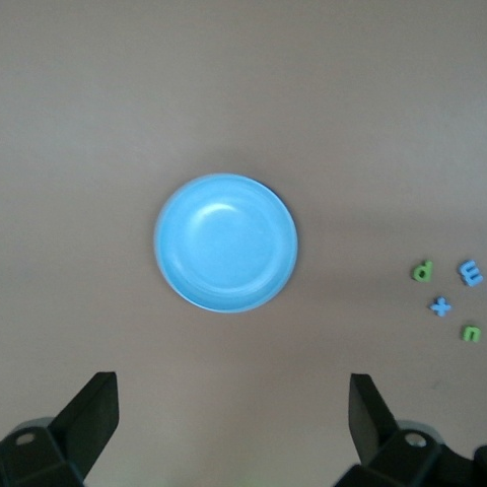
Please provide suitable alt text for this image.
A blue plate and small coloured characters lie on a plain surface before a black gripper.
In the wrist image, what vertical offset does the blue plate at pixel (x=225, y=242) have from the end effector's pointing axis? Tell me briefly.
Just 33 mm up.
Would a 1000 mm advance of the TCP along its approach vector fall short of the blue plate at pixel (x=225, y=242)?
No.
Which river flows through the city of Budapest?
The Danube flows through Budapest.
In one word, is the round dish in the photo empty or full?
Empty
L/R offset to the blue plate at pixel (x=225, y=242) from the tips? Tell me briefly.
Roughly 38 mm to the left for the blue plate at pixel (x=225, y=242).
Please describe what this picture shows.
The picture shows a round blue plate on a plain greyish-beige surface, with four small blue and green pieces, most of them shaped like letters, to its right and two black gripper fingers at the bottom edge.
